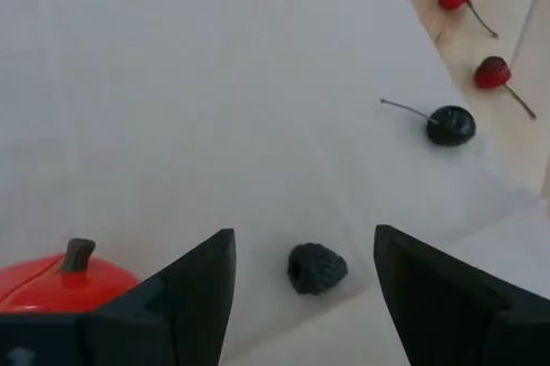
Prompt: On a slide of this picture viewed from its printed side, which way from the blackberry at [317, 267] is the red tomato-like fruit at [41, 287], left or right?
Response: left

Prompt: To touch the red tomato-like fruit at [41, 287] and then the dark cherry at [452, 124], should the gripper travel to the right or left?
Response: right

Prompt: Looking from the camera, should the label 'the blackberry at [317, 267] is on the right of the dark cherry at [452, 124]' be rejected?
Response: yes

